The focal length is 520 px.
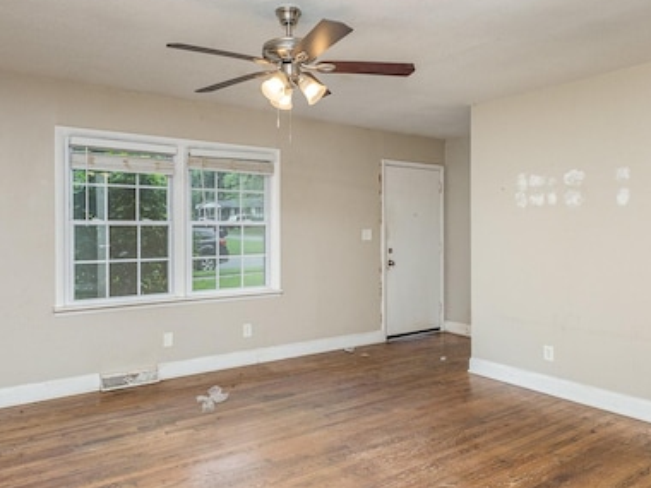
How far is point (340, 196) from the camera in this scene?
222 inches

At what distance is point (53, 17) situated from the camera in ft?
9.28

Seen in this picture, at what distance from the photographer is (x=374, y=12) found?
2714 mm

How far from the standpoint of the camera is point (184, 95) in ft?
14.6

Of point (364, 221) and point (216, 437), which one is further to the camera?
point (364, 221)

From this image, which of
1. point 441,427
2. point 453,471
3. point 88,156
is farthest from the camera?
point 88,156

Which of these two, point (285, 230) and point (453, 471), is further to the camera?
point (285, 230)

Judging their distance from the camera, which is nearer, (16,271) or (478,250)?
(16,271)

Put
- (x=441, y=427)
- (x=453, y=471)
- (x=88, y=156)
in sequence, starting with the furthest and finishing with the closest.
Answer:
(x=88, y=156)
(x=441, y=427)
(x=453, y=471)

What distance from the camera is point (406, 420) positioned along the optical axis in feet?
11.8

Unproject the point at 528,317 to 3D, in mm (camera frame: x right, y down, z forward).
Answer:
(1694, 611, 4335)

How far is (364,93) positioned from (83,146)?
7.63 ft

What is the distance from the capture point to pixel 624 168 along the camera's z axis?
3.65 meters

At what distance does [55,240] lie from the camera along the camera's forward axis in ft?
13.2

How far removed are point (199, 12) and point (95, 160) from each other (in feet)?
6.42

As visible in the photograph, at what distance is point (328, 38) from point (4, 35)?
6.86 feet

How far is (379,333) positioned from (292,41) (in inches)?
161

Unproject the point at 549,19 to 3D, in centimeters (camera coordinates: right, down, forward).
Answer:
(122, -122, 279)

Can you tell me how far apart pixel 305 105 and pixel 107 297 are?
2437 millimetres

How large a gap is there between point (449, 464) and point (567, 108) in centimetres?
278

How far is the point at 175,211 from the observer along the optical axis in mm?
4608

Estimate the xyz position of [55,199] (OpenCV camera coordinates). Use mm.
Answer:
(-2091, -349, 4030)

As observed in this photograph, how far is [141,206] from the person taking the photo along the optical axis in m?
4.45
